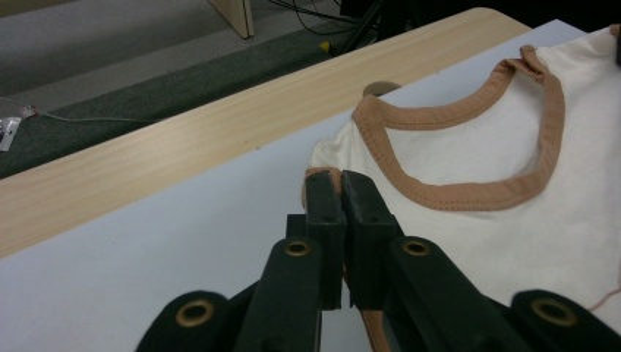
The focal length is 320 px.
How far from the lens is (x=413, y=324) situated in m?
0.061

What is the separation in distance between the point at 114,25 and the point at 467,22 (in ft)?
6.116

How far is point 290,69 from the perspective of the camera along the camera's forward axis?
4.715 feet

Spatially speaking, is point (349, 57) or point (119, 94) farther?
point (119, 94)

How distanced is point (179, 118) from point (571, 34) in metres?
0.445

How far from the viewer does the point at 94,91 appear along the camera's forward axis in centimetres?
134.9

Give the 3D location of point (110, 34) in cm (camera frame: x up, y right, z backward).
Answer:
(73.0, -102.7, -162.2)

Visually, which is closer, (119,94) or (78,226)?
(78,226)

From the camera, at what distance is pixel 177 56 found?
1.503 metres

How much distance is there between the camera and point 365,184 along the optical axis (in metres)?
0.097

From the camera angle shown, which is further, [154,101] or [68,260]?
[154,101]

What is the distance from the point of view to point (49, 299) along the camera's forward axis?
7.53 inches

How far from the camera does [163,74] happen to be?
1421 millimetres

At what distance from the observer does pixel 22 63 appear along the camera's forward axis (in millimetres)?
1469

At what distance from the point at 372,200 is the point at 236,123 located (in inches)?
9.72

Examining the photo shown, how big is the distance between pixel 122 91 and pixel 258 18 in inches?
31.46

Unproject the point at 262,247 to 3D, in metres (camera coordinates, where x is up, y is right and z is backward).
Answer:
(-0.047, -0.031, -0.212)
